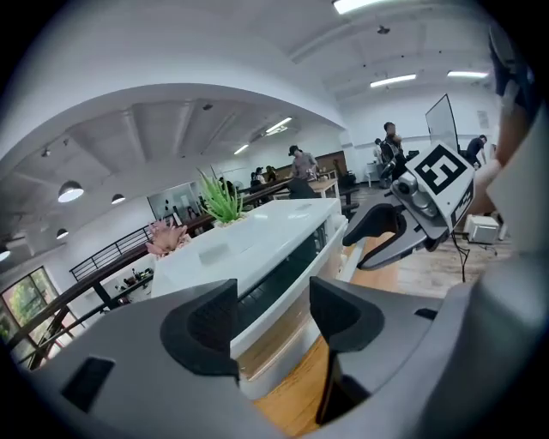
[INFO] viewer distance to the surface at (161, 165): 3.9 m.
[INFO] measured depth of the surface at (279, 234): 0.2 m.
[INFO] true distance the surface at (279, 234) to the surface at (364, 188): 4.5 m.
